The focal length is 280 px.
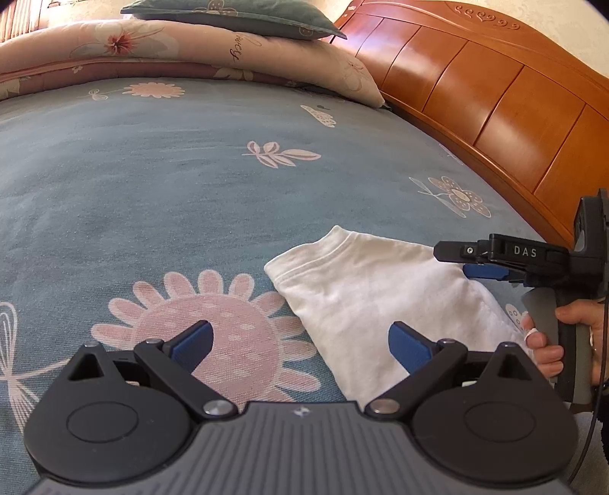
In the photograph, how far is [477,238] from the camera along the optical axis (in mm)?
415

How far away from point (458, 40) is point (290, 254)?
1.176m

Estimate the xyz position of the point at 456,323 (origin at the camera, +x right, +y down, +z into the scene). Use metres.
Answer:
(0.137, 0.058, 0.219)

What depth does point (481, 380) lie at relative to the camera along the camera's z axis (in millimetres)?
63

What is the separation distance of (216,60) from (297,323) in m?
0.763

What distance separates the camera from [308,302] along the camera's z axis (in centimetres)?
19.1

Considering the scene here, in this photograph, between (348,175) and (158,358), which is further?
(348,175)

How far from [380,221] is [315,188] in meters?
0.091

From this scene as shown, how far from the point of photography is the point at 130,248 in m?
0.204

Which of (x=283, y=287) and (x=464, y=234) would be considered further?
(x=464, y=234)

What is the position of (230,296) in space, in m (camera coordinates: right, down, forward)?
(-0.053, 0.029, 0.206)

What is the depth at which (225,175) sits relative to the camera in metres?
0.319

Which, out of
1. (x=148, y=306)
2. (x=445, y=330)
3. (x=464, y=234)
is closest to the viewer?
(x=148, y=306)

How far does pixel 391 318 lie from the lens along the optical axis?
20.1cm

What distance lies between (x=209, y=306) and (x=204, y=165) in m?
0.202

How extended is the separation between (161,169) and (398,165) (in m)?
0.442

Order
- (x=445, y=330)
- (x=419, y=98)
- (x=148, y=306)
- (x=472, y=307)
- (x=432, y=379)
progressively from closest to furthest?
(x=432, y=379), (x=148, y=306), (x=445, y=330), (x=472, y=307), (x=419, y=98)

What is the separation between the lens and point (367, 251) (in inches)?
10.10

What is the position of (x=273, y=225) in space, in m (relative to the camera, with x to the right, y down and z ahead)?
(-0.028, -0.032, 0.280)

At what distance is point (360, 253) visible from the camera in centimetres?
25.1

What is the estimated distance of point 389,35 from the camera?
0.984 meters

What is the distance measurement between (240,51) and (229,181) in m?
0.586

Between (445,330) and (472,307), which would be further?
(472,307)
